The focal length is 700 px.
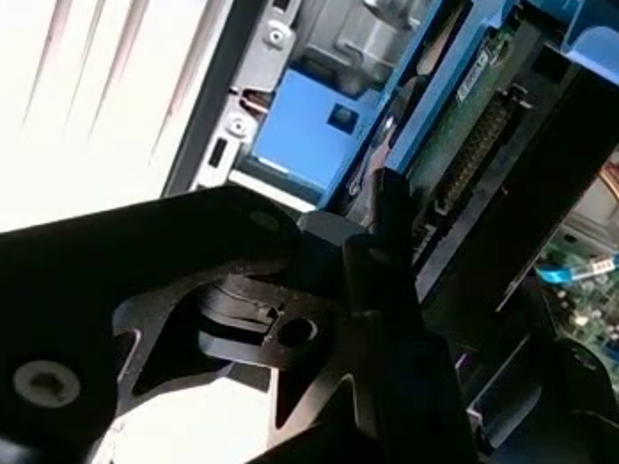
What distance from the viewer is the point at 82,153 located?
48.3cm

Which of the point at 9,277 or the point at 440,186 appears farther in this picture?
the point at 440,186

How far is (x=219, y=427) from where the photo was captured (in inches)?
14.45

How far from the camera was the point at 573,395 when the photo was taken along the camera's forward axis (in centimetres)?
10.9

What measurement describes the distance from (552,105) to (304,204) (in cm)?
17.9

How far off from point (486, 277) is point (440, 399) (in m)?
0.055

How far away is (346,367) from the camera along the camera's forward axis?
0.096 meters

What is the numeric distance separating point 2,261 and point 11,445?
0.083ft

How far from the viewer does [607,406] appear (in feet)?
0.365

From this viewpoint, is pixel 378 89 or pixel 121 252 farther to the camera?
pixel 378 89

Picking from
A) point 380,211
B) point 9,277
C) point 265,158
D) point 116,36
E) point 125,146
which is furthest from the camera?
point 125,146

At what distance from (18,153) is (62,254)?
1.418ft

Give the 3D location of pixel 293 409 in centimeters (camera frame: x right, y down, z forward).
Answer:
(-0.2, 2.8, 10.9)

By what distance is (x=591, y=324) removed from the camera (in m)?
0.475

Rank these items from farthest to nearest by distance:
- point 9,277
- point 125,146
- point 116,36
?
point 125,146
point 116,36
point 9,277

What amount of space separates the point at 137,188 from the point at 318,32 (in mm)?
253

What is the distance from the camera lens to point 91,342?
78 millimetres

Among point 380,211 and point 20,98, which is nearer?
point 380,211

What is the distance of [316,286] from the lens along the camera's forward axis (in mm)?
114

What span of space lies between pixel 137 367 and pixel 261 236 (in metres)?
0.028

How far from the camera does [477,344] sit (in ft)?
0.460

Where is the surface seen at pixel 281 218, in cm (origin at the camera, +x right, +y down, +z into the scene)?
(-0.4, -0.2, 11.7)

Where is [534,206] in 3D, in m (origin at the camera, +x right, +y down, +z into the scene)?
(0.043, -0.005, 0.130)
